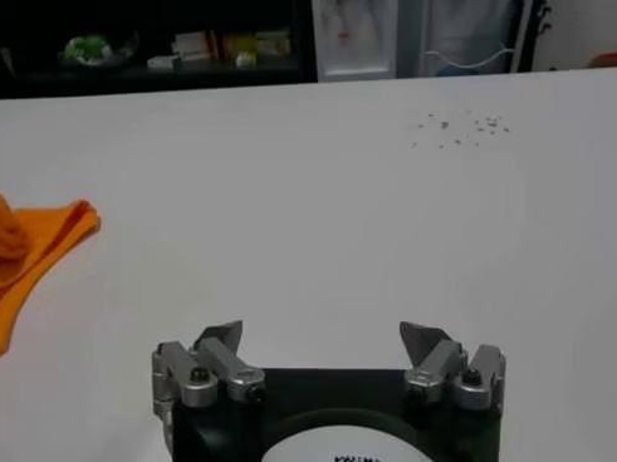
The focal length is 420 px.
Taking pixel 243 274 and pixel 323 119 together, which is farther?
pixel 323 119

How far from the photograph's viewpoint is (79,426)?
0.882 ft

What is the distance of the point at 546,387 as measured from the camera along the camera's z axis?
262mm

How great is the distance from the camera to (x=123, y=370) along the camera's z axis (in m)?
0.30

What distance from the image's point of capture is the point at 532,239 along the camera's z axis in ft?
1.18

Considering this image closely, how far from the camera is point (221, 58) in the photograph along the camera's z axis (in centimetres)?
187.4

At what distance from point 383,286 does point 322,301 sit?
0.05 meters

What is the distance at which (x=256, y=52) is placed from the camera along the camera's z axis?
1.81m

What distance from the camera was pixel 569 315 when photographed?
0.30 m

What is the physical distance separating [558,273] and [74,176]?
540 mm

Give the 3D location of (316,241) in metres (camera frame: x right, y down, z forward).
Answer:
(0.007, 0.010, 0.385)

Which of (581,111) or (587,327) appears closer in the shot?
(587,327)

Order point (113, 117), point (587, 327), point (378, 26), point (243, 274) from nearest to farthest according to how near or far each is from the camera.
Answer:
1. point (587, 327)
2. point (243, 274)
3. point (113, 117)
4. point (378, 26)

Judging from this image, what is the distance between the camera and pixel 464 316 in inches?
12.12

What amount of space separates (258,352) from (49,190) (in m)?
0.37

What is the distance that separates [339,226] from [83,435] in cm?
26.1

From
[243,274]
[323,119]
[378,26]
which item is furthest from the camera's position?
[378,26]

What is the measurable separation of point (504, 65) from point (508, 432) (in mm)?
1661

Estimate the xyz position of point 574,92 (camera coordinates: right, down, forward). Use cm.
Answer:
(35.0, -18.2, 54.9)

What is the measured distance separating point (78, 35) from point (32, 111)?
5.446 ft

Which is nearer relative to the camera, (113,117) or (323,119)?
(323,119)

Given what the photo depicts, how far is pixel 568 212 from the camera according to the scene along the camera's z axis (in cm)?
38.1

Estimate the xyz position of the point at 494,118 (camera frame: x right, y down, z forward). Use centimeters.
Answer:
(23.2, -14.0, 52.0)
